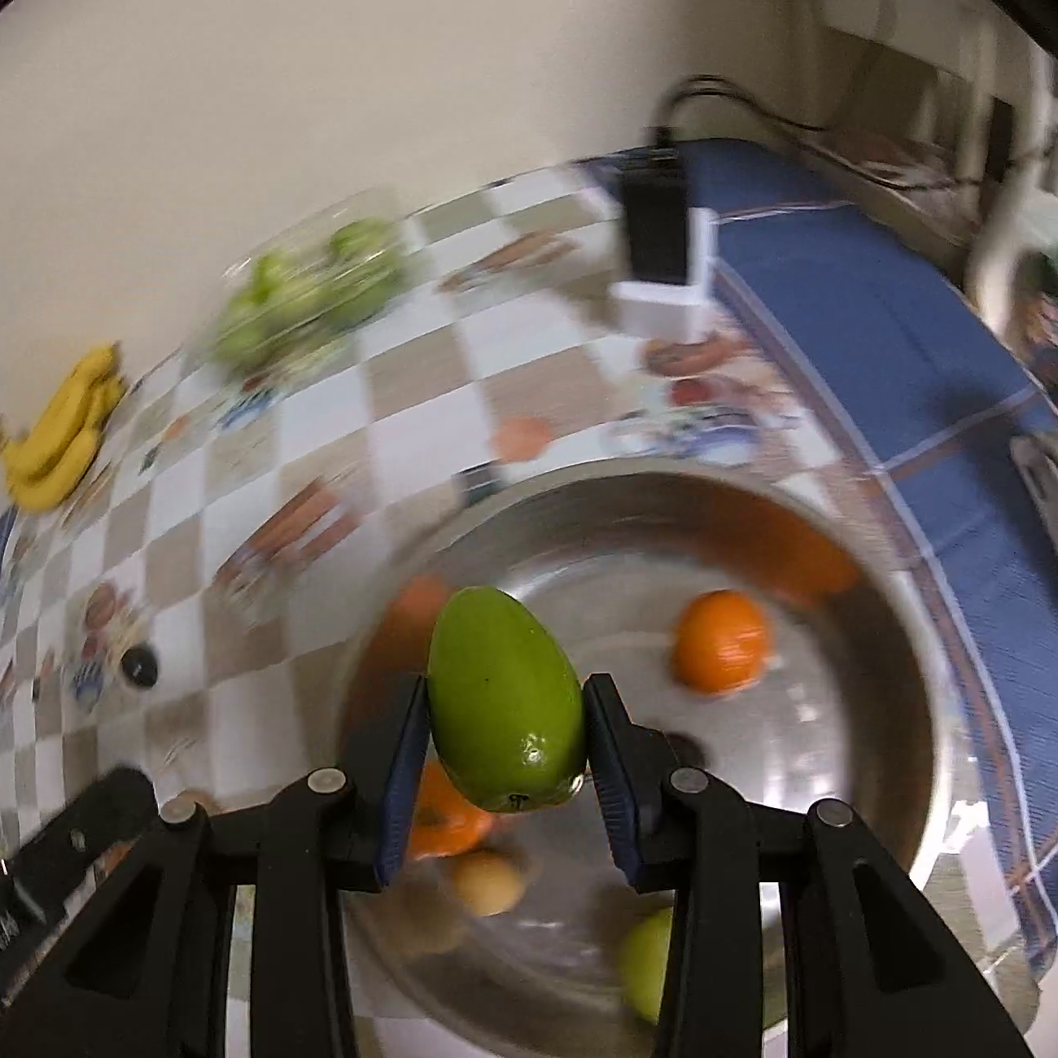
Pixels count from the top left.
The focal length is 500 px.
Destination is the green fruit at (504, 688). Moving the silver tray at (605, 548) there: closer to the camera or farther from the camera? closer
Seen from the camera, does the black adapter at (654, 181) have to move closer or farther to get over to the green fruit at (504, 688)? closer
Down or up in the picture: which way must the green fruit at (504, 688) go to end up at the black adapter at (654, 181)? up
Is the green fruit at (504, 688) too wide to fit between gripper fingers opened all the way to 3.1 in? no
